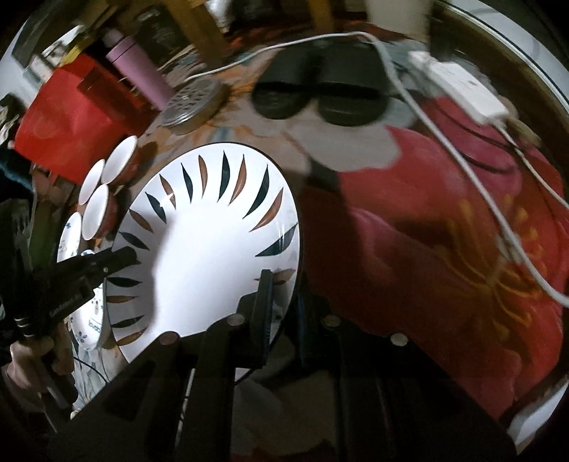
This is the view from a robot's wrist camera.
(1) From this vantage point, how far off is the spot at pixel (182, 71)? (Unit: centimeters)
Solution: I'd say 49 centimeters.
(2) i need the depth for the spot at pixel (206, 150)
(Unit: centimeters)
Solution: Roughly 17 centimeters.
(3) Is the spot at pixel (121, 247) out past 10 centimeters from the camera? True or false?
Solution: true
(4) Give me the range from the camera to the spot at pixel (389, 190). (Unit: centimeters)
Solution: I'd estimate 21 centimeters.
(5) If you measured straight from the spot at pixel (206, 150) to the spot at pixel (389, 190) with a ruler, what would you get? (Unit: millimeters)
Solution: I'd say 181 millimeters.
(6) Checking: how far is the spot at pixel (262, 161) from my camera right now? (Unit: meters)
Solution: Estimated at 0.14 meters.
